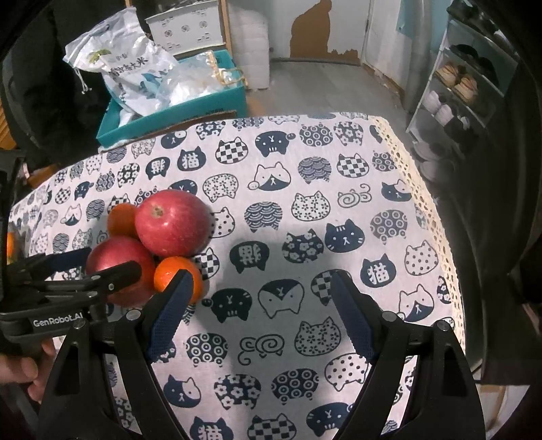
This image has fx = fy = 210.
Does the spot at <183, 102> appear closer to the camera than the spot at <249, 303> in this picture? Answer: no
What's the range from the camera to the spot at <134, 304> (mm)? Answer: 158
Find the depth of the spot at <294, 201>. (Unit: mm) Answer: 229
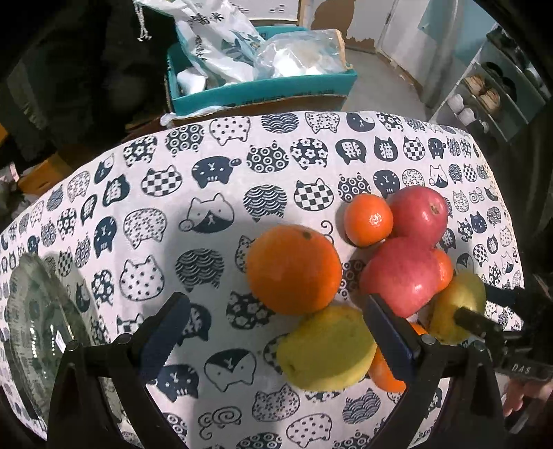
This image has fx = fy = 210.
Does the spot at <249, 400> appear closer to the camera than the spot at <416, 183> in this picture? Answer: yes
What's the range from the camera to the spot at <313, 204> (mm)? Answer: 203
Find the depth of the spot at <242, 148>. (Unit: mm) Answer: 202
